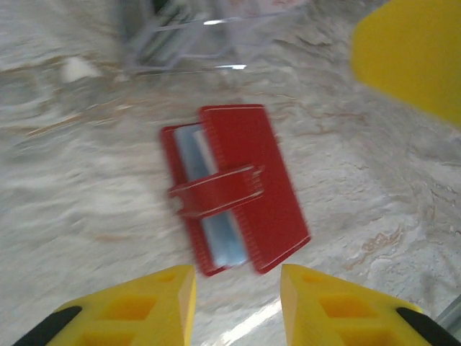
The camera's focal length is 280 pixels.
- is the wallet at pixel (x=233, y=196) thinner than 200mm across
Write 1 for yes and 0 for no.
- 1
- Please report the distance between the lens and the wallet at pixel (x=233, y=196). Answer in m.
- 0.162m.
